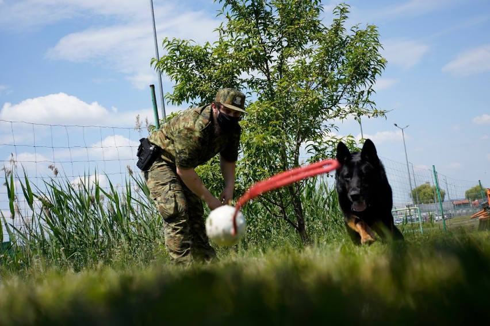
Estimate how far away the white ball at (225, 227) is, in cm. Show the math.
Edge pixels: (226, 205), (226, 247)
True size ≈ 29.2 cm
Size in the image = 247 − 205 = 42 px
Focal length ≈ 450 px
Depth = focal length × true size / size in the image = 450 × 29.2 / 42 = 312.9 cm
